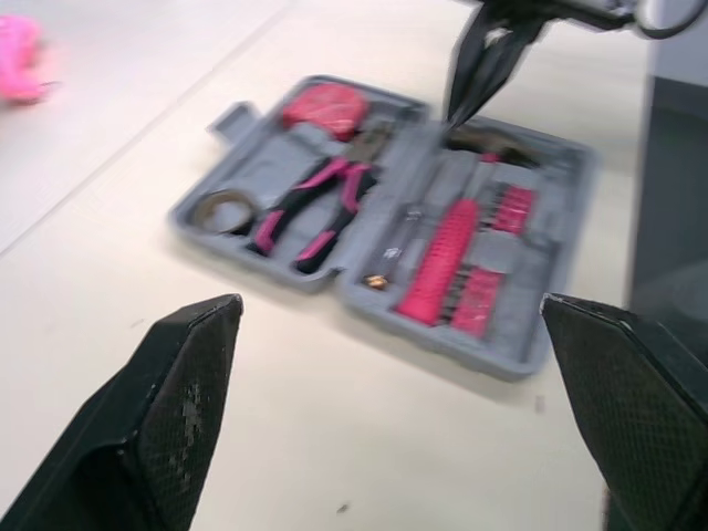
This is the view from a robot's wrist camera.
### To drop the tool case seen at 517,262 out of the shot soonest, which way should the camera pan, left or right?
Left

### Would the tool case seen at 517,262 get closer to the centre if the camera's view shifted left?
No

